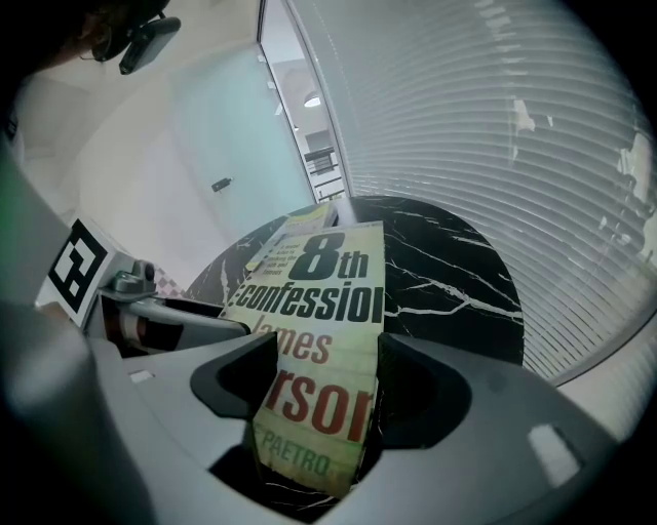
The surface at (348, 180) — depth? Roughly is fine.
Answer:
Roughly 30 inches.
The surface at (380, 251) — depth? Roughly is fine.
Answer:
Roughly 5 inches.
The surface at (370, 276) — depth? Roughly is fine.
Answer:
Roughly 4 inches.
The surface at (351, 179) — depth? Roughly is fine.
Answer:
Roughly 29 inches.
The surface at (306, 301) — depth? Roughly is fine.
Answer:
Roughly 4 inches.
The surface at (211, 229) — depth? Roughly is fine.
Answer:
Roughly 55 inches.
